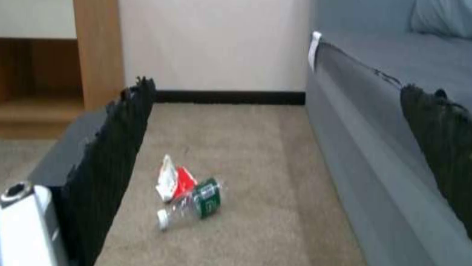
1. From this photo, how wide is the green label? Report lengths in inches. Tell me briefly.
roughly 2.4 inches
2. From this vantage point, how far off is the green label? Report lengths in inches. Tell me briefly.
Its depth is about 28.4 inches.
